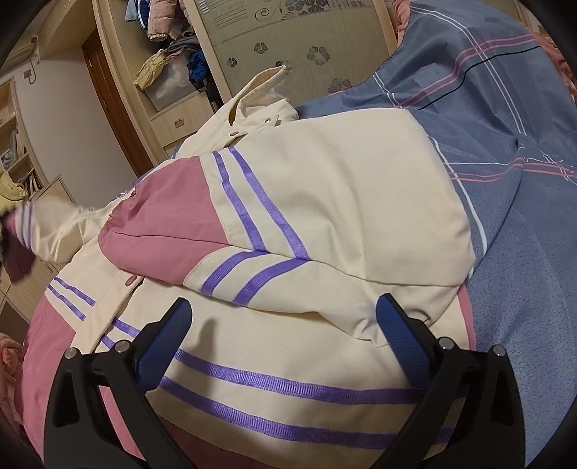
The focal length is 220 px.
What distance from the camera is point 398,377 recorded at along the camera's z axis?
0.254 ft

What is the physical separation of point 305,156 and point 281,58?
0.910 m

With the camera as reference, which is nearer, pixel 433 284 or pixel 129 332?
pixel 433 284

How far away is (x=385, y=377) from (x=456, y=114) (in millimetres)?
511

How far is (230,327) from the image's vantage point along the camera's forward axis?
0.381ft

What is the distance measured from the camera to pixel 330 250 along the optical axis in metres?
0.129

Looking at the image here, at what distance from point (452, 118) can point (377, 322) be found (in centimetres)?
46.4

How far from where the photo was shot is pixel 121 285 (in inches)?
6.78

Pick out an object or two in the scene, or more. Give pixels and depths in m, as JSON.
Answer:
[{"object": "jacket", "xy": [325, 202], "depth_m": 0.140}]

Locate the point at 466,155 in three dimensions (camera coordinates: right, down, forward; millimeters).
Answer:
(237, -106, 206)

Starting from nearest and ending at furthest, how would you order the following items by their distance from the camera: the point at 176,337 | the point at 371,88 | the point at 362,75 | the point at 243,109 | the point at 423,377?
the point at 423,377
the point at 176,337
the point at 243,109
the point at 371,88
the point at 362,75

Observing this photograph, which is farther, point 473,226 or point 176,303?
point 473,226

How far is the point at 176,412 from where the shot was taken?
78mm

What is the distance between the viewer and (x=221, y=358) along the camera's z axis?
10.2 centimetres

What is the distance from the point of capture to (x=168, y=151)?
1.176 metres

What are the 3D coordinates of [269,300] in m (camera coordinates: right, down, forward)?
(-0.009, 0.035, 0.117)

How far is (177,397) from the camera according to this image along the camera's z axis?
8.5 cm

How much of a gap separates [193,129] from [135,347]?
127.4 cm
